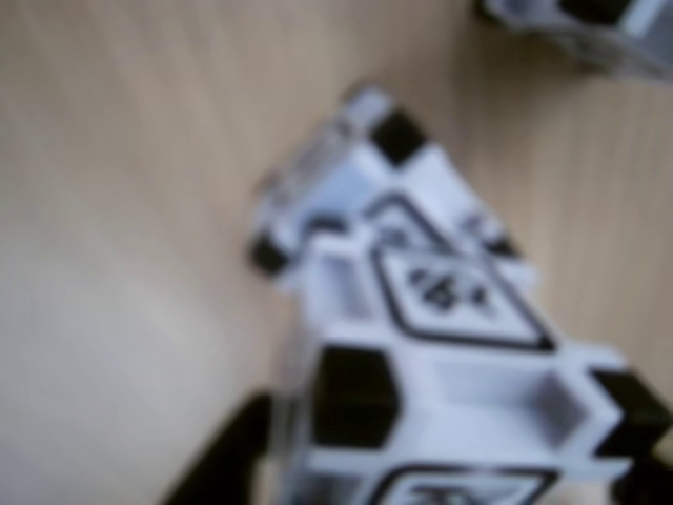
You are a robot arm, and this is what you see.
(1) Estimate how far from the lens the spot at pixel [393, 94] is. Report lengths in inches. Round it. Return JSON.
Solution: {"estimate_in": 4}
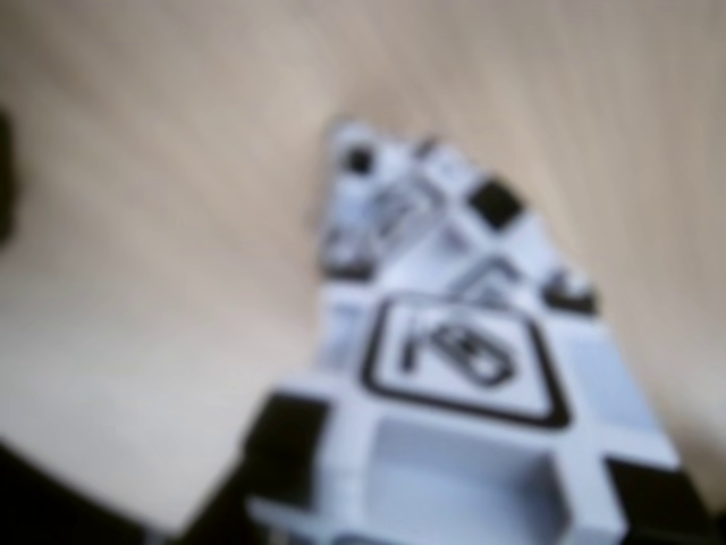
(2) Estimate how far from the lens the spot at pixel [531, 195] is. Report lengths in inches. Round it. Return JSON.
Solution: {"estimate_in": 6}
